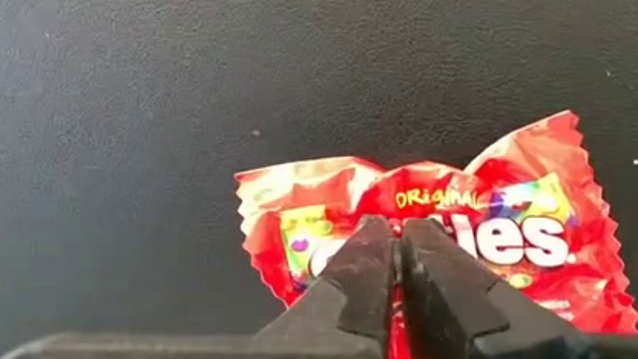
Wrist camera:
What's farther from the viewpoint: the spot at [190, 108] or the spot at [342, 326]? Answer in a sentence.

Ranking the spot at [190, 108] and the spot at [342, 326] by depth, the farther comes out as the spot at [190, 108].

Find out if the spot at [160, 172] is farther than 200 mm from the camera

Nope.

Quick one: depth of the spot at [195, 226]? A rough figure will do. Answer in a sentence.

From the viewpoint of this photo, the spot at [195, 226] is 108 mm away.

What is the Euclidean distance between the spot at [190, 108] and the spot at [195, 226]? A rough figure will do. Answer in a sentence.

Between the spot at [190, 108] and the spot at [195, 226], the distance is 25 mm.

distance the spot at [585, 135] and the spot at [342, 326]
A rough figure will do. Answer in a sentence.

The distance of the spot at [585, 135] from the spot at [342, 326] is about 60 mm.

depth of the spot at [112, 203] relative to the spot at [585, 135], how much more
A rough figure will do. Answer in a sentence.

The spot at [112, 203] sits deeper in the scene than the spot at [585, 135], by 21 mm.

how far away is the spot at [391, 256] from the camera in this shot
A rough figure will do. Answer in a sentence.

From the viewpoint of this photo, the spot at [391, 256] is 84 mm away.

